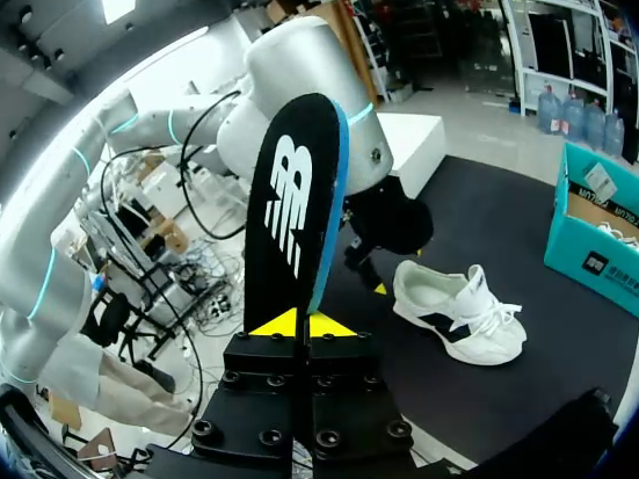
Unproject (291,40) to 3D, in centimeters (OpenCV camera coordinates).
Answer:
(-2.2, -17.9, 16.7)

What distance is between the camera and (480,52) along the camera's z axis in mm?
2104

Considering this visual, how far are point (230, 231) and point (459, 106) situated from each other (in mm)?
3141

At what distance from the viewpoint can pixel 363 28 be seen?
7.830 ft

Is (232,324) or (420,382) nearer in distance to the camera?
(420,382)

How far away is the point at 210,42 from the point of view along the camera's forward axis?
10.728 feet

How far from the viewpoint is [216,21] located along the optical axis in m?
3.029

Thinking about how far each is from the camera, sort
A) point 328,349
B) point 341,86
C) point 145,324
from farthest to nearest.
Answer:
1. point 145,324
2. point 341,86
3. point 328,349

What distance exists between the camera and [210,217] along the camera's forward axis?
2.847 metres

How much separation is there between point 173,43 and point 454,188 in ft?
16.262

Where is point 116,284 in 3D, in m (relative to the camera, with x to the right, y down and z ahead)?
(-1.986, 0.494, 1.790)

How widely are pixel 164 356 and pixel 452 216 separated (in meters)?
2.174

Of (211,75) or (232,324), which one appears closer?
(232,324)

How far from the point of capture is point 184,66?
3.242 meters

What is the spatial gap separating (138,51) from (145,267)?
3.948 meters

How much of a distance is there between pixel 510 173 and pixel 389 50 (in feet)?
11.059

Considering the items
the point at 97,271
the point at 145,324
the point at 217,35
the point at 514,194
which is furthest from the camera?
the point at 217,35

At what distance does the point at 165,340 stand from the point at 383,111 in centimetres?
368.8

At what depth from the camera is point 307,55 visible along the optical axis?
6.94 inches

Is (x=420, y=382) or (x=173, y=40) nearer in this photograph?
(x=420, y=382)

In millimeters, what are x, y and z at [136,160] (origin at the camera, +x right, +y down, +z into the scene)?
(-1062, -443, 1083)

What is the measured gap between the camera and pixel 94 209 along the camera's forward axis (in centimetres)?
119.6

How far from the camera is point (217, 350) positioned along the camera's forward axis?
147.5 centimetres
